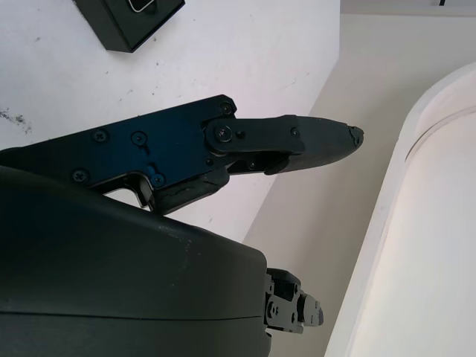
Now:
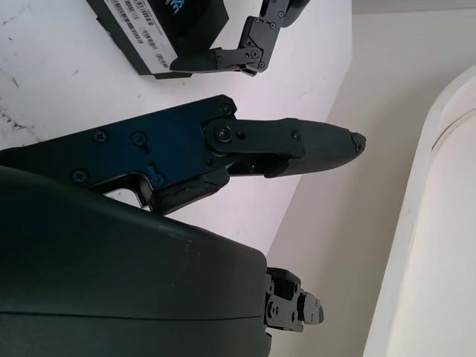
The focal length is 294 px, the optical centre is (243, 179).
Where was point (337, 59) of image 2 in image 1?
[322, 55]
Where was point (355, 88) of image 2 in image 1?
[340, 88]
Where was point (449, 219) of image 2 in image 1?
[421, 220]
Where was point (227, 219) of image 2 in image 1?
[199, 207]
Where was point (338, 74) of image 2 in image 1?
[322, 70]
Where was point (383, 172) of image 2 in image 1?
[362, 171]
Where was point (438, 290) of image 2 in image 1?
[405, 288]
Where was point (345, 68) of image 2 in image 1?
[330, 66]
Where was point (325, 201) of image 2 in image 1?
[304, 197]
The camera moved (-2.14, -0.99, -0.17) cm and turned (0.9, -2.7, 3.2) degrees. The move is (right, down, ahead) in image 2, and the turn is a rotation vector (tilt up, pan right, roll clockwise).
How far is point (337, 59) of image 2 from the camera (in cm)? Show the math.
In image 1: (322, 55)
Lens distortion: small
Without the rotation = (322, 55) rotated by (-0.9, 2.7, -3.2) degrees = (329, 54)
Disparity in x = 329 - 337 = -8 px, too small to triangulate
Estimated depth ≈ 79.7 cm
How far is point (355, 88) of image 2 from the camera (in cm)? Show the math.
In image 1: (340, 88)
Lens distortion: small
Without the rotation = (340, 88) rotated by (-0.9, 2.7, -3.2) degrees = (350, 86)
Disparity in x = 350 - 355 = -5 px, too small to triangulate
Estimated depth ≈ 124.1 cm
